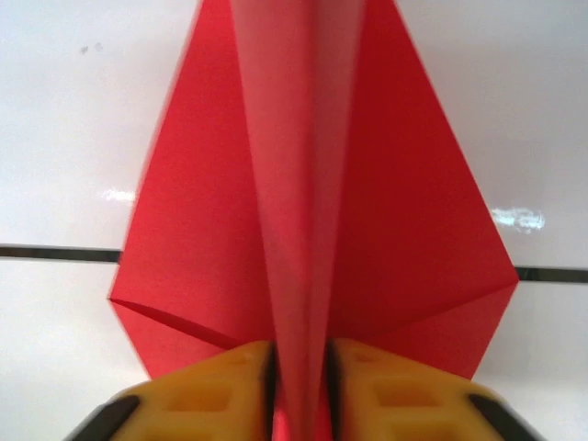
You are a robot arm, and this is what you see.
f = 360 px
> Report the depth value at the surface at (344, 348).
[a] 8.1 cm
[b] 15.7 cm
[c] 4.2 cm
[a]
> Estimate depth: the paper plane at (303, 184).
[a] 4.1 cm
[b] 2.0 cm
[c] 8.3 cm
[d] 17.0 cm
[c]
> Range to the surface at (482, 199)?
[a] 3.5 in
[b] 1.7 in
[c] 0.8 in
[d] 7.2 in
[a]
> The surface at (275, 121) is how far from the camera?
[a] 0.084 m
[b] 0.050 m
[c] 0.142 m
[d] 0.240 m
[a]
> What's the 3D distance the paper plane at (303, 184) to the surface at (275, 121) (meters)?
0.016 m
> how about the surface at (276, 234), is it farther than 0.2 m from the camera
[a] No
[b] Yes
[a]
